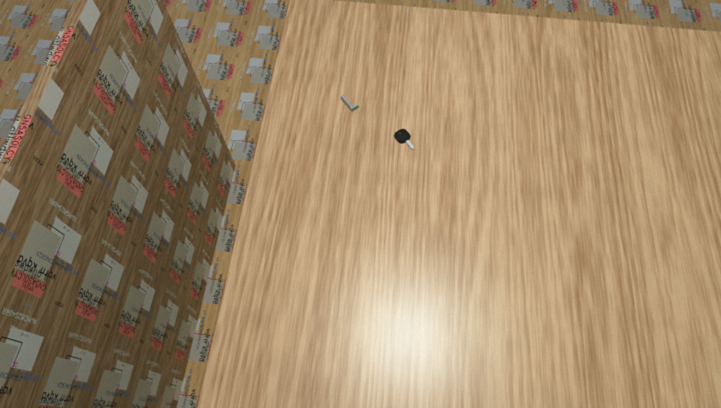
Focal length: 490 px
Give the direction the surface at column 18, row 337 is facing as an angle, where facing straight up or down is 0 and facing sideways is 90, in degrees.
90
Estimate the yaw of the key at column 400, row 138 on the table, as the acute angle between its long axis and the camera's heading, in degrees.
36
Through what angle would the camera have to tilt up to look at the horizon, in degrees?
64
